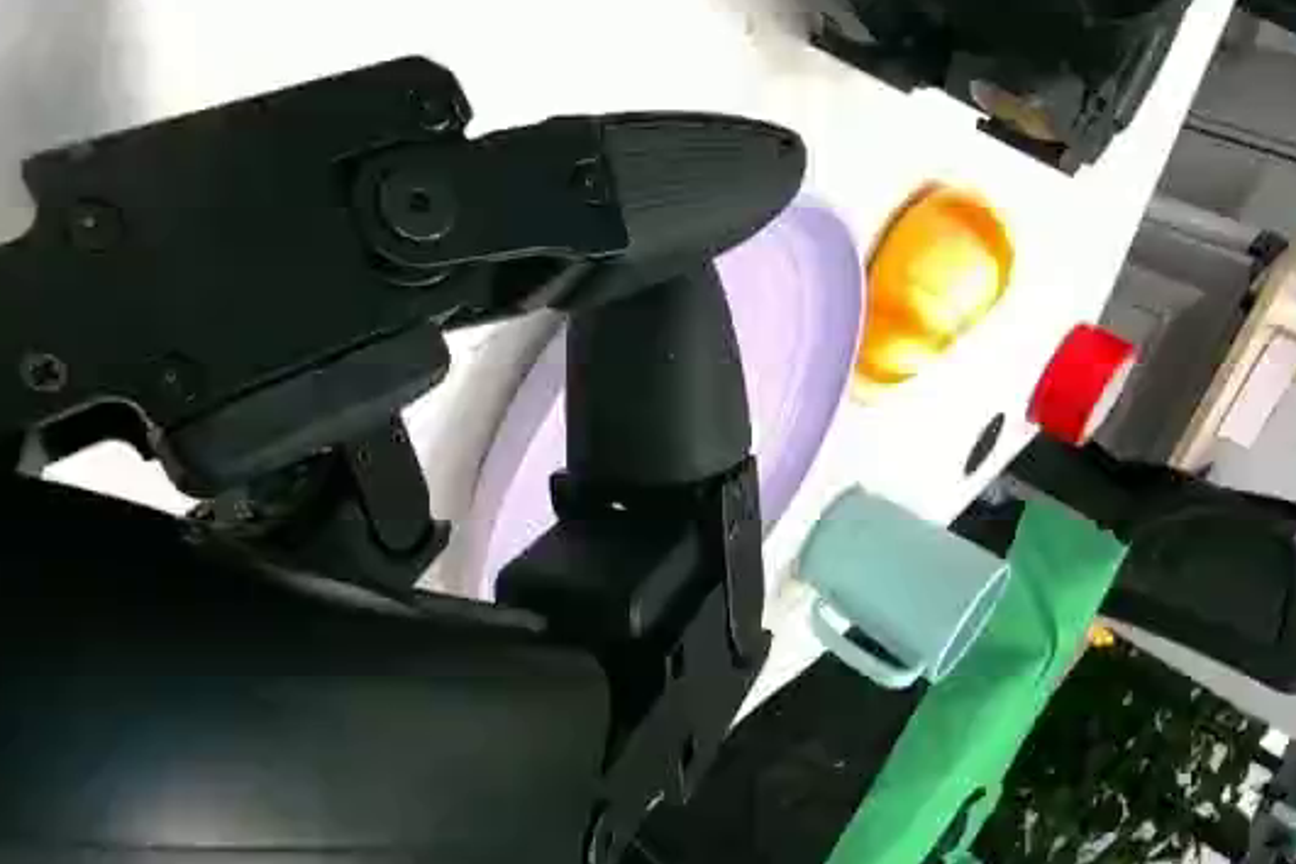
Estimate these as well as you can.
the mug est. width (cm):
12
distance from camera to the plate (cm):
38
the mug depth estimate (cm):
52
